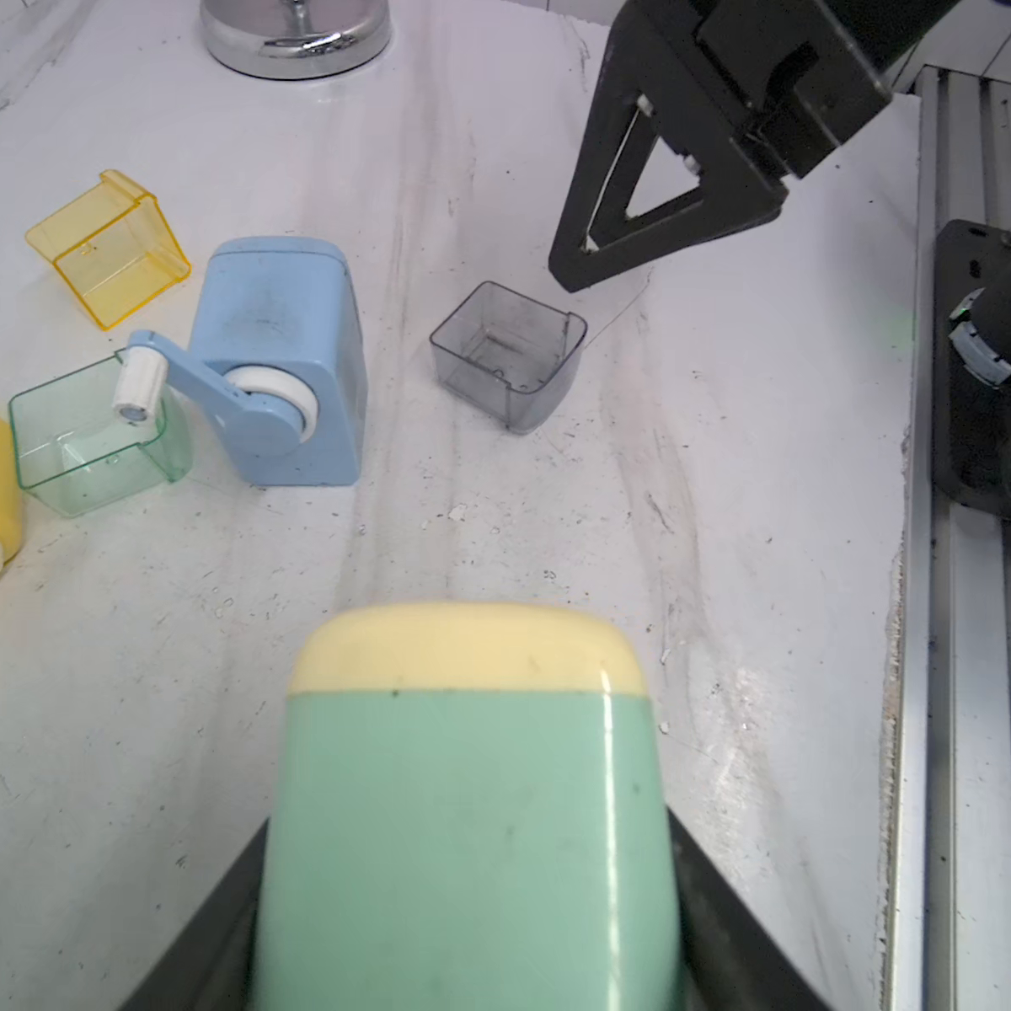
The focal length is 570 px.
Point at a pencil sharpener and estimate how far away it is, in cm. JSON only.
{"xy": [473, 805], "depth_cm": 6.5}
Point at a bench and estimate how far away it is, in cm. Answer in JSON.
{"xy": [530, 542], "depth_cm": 24.3}
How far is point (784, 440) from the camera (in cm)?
27.3
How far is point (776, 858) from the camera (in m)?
0.19
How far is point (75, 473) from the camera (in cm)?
22.4
